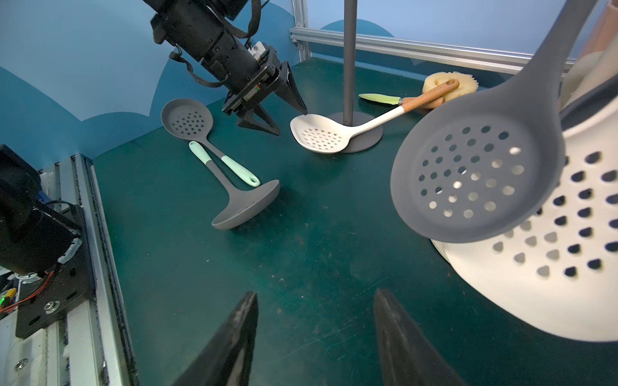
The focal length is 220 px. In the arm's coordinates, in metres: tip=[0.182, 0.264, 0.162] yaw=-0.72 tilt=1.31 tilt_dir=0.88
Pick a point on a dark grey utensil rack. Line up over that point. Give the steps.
Dark grey utensil rack: pixel (349, 60)
Going straight down, the gripper lands at: (333, 376)
Offset right in the picture ≈ 0.055 m
Offset up in the picture ≈ 0.344 m
Picture right, in the arm's axes = (cos(yaw), sin(yaw)) = (cos(-0.72), sin(-0.72)) = (0.752, -0.659)
Picture up, in the arm's axes = (-sin(yaw), cos(yaw)) = (0.659, 0.752)
Move = offset right × picture right + offset up × picture up = 0.055 × (0.752, -0.659) + 0.344 × (0.659, 0.752) = (0.268, 0.222) m
New position = tip + move = (0.182, 0.264) + (0.268, 0.222) = (0.450, 0.486) m
Distance to move = √(0.268² + 0.222²) = 0.348 m
Lined up before moving (within 0.02 m)? 0.348 ≥ 0.02, so no
